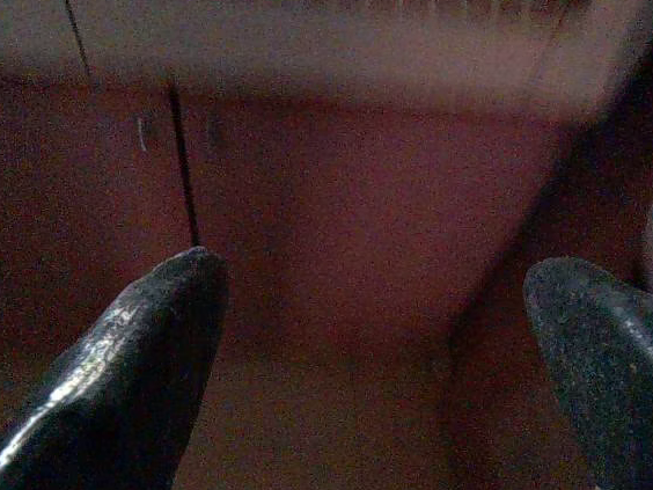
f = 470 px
<question>please estimate depth for the spot at pixel 409,371
Use a full sentence.</question>
<answer>The distance from the camera to the spot at pixel 409,371 comes out to 35.6 in.</answer>
<question>Is it the spot at pixel 169,225 or the spot at pixel 334,414 that's farther from the camera? Use a full sentence.</question>
<answer>As for the spot at pixel 169,225 and the spot at pixel 334,414, the farther away is the spot at pixel 334,414.</answer>
<question>6 in: is the spot at pixel 595,81 farther than that from the camera? (Y/N)</question>
<answer>Y</answer>
